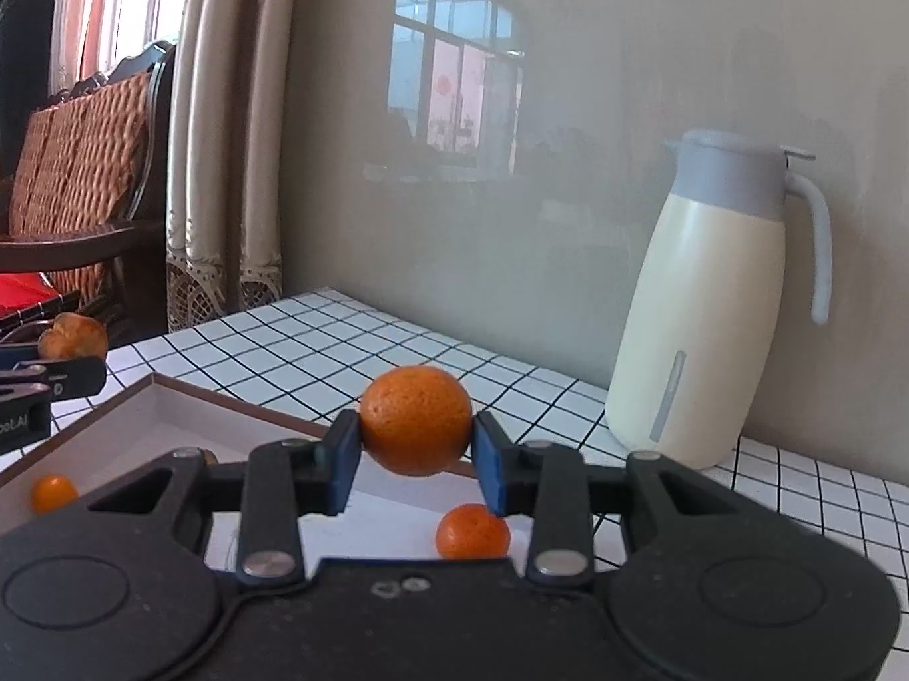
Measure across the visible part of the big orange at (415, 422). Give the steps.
Physical size: about 3.3 cm
Opposite edges: (415, 366), (415, 476)
Size in pixels = 476 - 366 = 110 px
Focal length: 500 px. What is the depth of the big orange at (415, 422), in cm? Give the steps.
Depth = focal length * physical size / size in pixels = 500 * 3.3 / 110 = 15.0 cm
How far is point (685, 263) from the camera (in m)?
0.335
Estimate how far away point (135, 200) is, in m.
0.759
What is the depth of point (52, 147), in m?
1.190
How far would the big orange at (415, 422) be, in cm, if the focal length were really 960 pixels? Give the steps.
Depth = focal length * physical size / size in pixels = 960 * 3.3 / 110 = 28.8 cm
